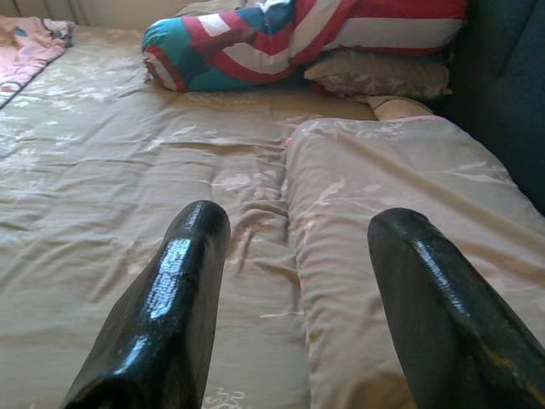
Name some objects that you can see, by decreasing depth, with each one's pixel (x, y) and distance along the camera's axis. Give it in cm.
- pink blanket: [27, 44], 110.4 cm
- beige pillow: [346, 72], 95.8 cm
- beige pillow: [384, 107], 94.4 cm
- colorful bolster pillow: [265, 43], 94.2 cm

